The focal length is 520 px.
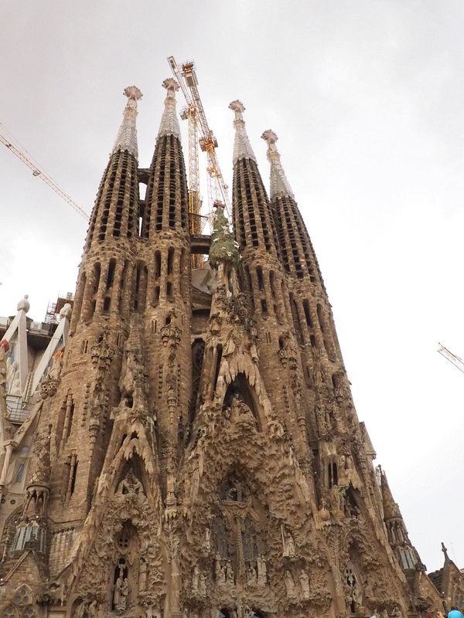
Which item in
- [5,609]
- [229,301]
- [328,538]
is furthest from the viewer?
[229,301]

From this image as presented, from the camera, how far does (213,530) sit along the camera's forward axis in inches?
829

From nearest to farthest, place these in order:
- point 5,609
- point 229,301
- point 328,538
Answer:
point 5,609, point 328,538, point 229,301

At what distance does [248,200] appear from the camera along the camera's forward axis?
36625 mm

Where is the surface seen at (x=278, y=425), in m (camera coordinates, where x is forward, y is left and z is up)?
(22.77, -2.04, -5.07)

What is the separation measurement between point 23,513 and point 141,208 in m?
20.5

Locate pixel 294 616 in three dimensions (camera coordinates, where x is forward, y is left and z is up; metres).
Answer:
(19.91, -2.37, -11.73)

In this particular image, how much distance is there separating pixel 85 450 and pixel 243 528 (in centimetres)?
741

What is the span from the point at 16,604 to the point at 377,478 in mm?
21209

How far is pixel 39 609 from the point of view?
16.2m

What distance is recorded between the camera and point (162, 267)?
28188 mm

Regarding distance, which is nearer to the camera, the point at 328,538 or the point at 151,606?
the point at 151,606

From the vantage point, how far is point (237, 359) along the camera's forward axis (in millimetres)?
24172

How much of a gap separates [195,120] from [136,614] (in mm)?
51147

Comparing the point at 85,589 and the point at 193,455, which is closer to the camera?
the point at 85,589

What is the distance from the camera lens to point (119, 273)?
26609 mm

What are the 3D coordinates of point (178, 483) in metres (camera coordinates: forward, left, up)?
(19.98, 2.05, -6.70)

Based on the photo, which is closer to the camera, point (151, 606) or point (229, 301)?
point (151, 606)

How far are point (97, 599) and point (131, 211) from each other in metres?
20.2

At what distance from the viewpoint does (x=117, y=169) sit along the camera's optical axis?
32.1m

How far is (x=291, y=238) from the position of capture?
3566 centimetres

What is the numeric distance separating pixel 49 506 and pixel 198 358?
440 inches

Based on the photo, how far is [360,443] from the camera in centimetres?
2592
